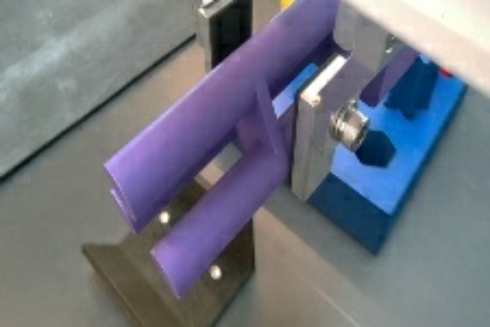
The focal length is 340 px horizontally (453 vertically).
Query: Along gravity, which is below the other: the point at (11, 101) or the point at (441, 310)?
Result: the point at (441, 310)
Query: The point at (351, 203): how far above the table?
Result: 3.4 cm
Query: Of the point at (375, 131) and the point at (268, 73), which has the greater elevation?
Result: the point at (268, 73)
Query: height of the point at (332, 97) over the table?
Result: 21.9 cm
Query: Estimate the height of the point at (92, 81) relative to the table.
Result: 2.3 cm
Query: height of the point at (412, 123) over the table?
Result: 4.9 cm
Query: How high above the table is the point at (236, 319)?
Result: 0.0 cm
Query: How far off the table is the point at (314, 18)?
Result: 22.1 cm
